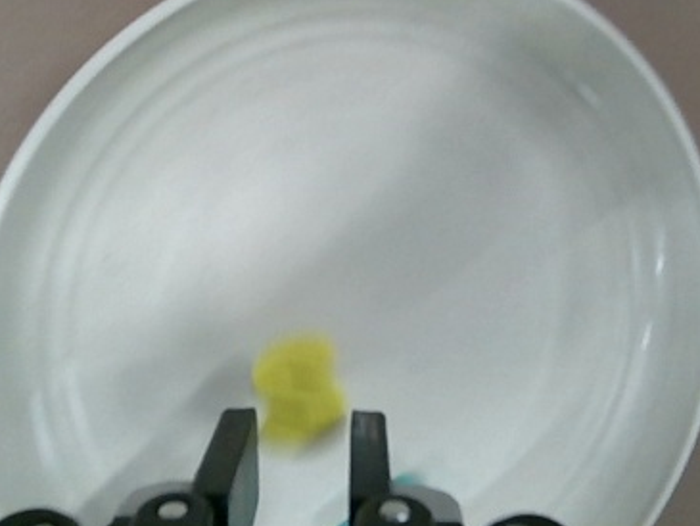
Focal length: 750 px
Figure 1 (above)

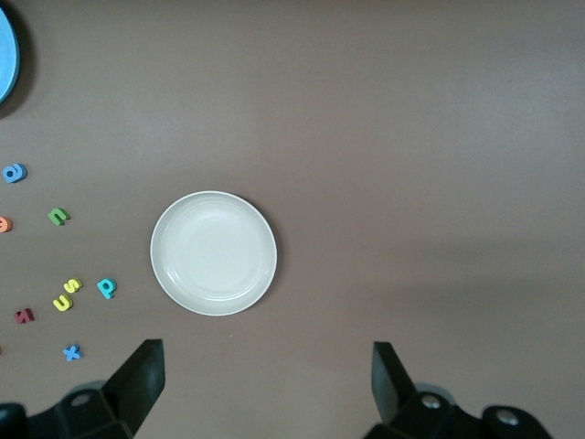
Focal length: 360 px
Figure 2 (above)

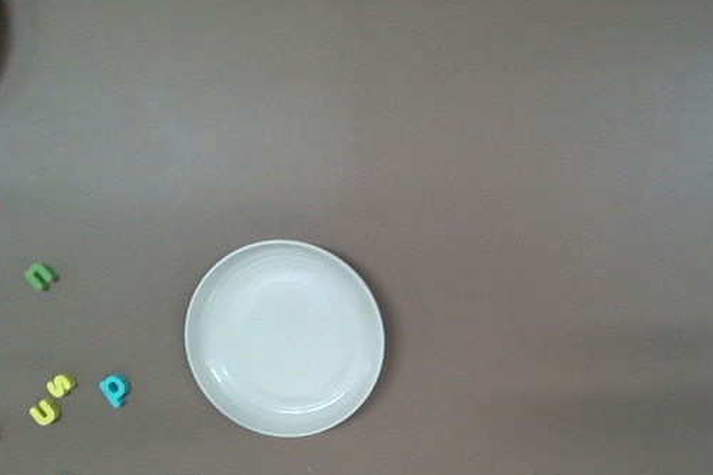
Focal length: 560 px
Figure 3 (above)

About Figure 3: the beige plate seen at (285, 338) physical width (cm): 19.9
